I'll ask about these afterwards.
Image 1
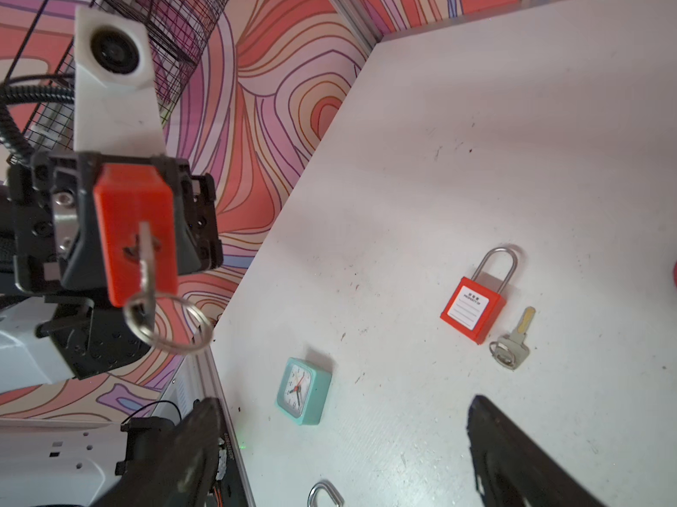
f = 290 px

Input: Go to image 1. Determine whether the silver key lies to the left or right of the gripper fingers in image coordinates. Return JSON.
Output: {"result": "right"}
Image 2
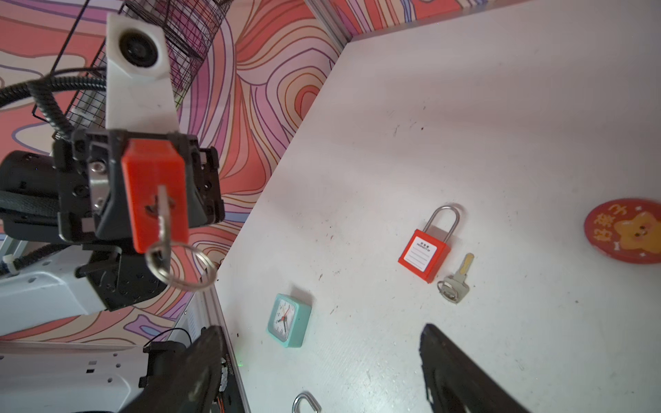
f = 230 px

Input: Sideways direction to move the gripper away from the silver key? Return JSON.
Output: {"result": "left"}
